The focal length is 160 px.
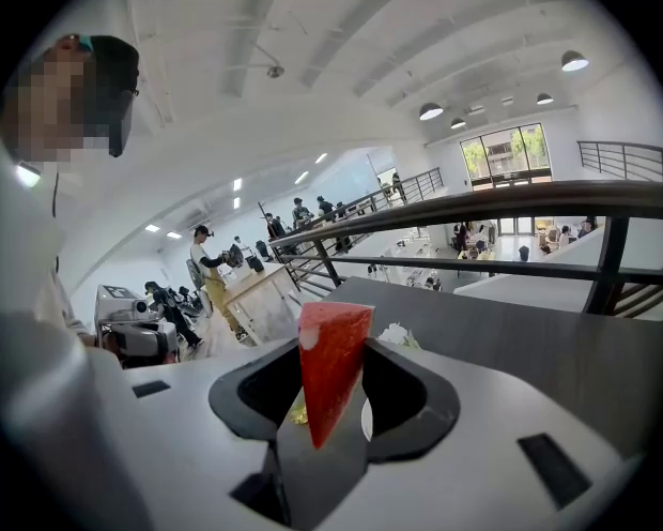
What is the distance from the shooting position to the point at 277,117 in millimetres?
2125

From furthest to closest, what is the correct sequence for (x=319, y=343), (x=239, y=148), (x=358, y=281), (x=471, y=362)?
(x=239, y=148), (x=358, y=281), (x=471, y=362), (x=319, y=343)

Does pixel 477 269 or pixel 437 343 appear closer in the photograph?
pixel 437 343

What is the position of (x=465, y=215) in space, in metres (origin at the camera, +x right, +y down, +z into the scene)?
(0.373, -0.138, 0.362)

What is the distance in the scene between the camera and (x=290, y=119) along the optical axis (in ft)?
7.400

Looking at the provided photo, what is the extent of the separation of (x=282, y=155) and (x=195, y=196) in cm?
152.8

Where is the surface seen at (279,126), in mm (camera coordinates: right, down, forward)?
(-894, -2367, 2194)

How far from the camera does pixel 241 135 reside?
1905 millimetres

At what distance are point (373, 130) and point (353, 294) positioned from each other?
4510 mm

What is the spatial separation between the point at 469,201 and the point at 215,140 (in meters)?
2.993

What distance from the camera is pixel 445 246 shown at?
5459 millimetres

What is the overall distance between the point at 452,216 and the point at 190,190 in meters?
2.765

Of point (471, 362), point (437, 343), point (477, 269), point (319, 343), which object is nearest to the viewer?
point (319, 343)

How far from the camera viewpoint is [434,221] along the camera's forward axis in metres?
0.449

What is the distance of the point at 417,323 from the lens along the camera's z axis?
1.343 ft

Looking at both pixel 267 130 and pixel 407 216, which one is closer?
pixel 407 216

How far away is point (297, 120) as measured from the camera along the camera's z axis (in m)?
2.328

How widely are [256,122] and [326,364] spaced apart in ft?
10.705

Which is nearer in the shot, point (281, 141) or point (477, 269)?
point (477, 269)

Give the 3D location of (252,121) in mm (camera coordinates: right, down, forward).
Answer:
(-1273, -2310, 1933)

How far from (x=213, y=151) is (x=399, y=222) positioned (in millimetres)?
2733

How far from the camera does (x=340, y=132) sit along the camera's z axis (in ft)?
9.376

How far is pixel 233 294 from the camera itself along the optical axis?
5.538 feet
